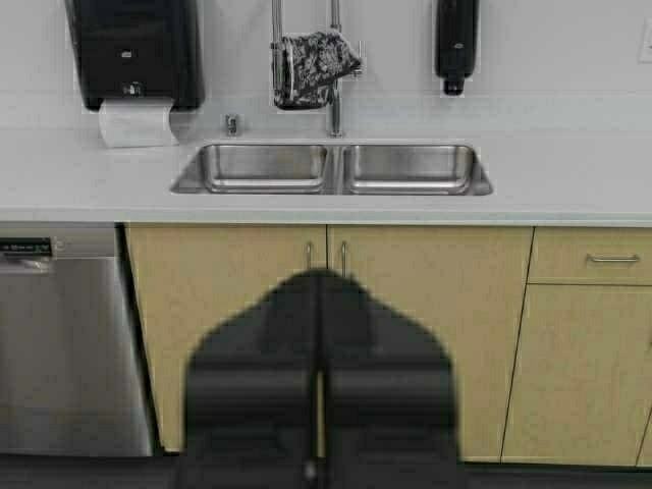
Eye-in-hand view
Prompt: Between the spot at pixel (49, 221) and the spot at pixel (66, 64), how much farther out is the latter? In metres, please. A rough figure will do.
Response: 0.4 meters

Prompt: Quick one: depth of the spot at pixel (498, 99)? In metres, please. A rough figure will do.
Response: 1.8 meters

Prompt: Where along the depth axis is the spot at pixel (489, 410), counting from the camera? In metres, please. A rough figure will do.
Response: 1.6 meters

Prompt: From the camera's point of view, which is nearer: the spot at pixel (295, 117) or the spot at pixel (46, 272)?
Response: the spot at pixel (46, 272)

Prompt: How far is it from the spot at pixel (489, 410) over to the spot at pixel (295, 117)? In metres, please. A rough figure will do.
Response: 0.9 meters

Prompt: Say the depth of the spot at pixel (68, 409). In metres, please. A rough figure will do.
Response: 1.7 meters

